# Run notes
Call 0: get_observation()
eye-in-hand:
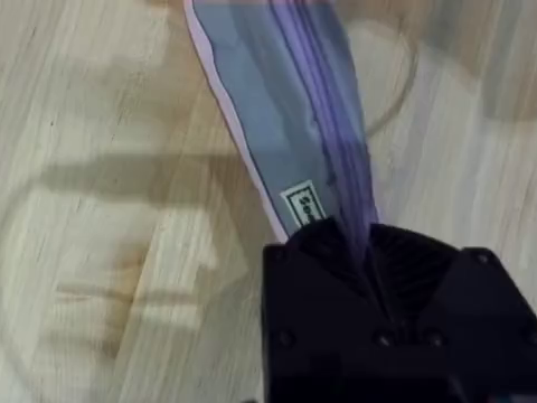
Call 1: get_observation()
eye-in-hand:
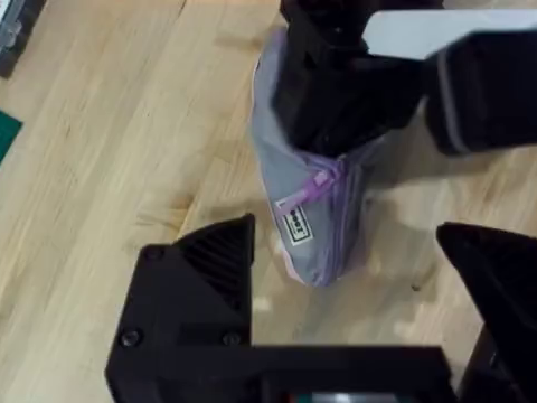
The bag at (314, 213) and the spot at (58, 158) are 10.5 inches apart.
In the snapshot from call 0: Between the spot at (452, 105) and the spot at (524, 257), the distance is 4.9 inches.
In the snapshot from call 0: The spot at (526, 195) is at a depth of 12.1 inches.
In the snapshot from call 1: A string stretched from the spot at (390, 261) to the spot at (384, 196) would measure 2.4 inches.
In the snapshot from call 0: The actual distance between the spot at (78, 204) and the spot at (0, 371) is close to 4.3 inches.
